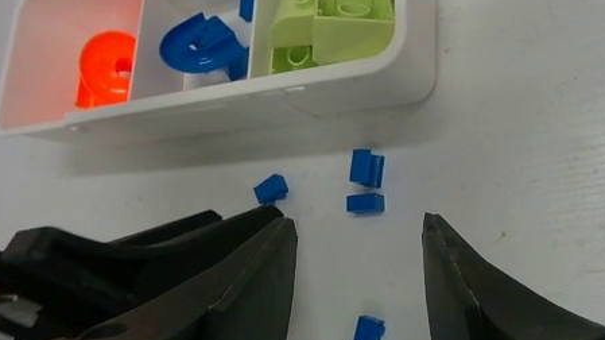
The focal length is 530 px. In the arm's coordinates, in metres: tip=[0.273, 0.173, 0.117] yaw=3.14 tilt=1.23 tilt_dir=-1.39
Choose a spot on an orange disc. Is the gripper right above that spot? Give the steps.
Orange disc: at (109, 53)
Spot straight below the gripper: (470, 262)
Error right in the image ≈ -0.210 m
Error up in the image ≈ 0.137 m
Image right, in the arm's axes = (cos(yaw), sin(yaw)) = (cos(3.14), sin(3.14)) = (-1.000, 0.002)
Image up, in the arm's axes = (-sin(yaw), cos(yaw)) = (-0.002, -1.000)
Move = error right * image right + error up * image up = -0.210 * (-1.000, 0.002) + 0.137 * (-0.002, -1.000) = (0.210, -0.137) m
New position = tip + move = (0.273, 0.173) + (0.210, -0.137) = (0.483, 0.036) m
Distance to move = sqrt(0.210^2 + (-0.137)^2) = 0.251 m
Lined up (within 0.02 m)? 0.251 >= 0.02, so no
